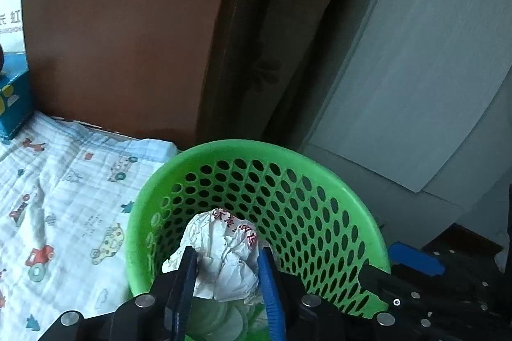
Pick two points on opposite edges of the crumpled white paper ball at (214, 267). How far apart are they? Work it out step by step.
Real size ~ 4.9 cm
Edge pixels: (196, 297), (245, 220)
Size in pixels = sqrt((245 - 196)**2 + (297 - 220)**2) = 91 px
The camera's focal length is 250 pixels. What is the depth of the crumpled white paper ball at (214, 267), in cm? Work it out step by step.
Depth = focal length * real size / size in pixels = 250 * 4.9 / 91 = 13.5 cm
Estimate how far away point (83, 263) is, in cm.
21.5
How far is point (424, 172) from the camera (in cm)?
49.7
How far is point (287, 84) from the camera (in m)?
0.568
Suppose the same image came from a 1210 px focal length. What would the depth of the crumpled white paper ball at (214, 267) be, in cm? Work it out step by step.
Depth = focal length * real size / size in pixels = 1210 * 4.9 / 91 = 65.2 cm
